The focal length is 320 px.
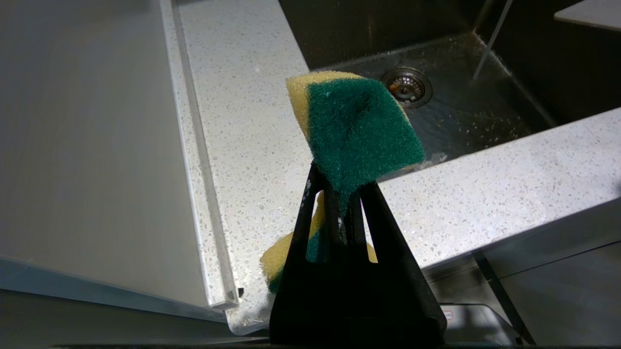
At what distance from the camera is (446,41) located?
76.7 cm

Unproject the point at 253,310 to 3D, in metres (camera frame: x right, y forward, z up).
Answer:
(-0.056, 0.309, -0.130)

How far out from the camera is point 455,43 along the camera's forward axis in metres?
0.766

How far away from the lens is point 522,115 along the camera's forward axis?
0.665 m

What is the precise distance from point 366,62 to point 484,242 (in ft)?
1.817

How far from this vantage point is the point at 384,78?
72.4 cm

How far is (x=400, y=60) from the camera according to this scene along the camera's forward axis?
2.446 ft

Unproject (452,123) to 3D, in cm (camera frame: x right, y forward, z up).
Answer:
(30.0, 66.1, 11.6)

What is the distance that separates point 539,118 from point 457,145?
19.7 cm

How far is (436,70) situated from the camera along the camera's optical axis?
733 millimetres

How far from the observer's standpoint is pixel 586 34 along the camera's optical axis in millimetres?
565

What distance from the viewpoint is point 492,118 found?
0.665m

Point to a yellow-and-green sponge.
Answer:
[359, 125]
